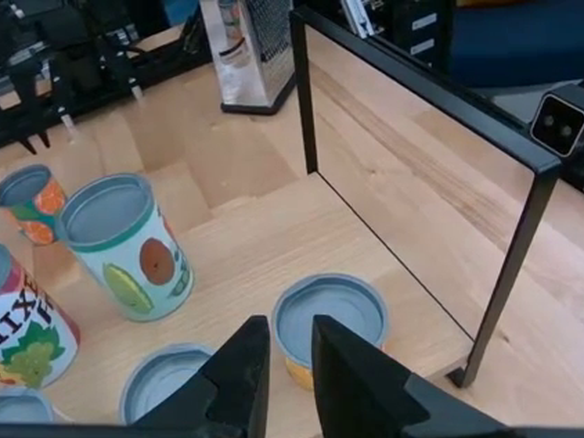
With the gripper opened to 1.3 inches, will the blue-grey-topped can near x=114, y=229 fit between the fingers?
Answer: no
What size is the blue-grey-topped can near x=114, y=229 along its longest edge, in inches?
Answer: 4.0
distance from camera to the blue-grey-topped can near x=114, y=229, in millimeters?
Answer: 276
